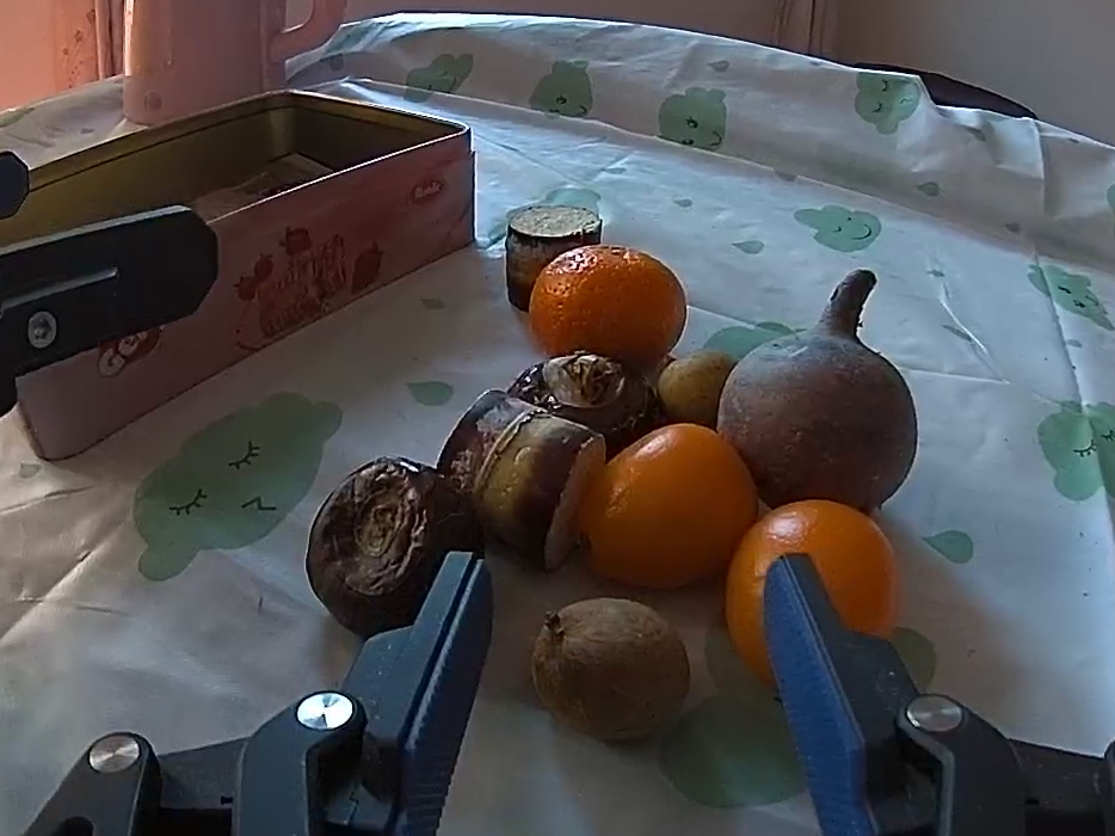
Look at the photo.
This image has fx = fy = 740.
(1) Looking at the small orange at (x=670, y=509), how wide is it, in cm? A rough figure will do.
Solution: 4 centimeters
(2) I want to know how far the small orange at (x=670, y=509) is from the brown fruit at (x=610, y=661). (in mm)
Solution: 39 millimeters
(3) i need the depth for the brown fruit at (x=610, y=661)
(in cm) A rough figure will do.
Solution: 12 centimeters
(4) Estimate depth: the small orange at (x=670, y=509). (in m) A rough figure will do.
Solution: 0.15 meters
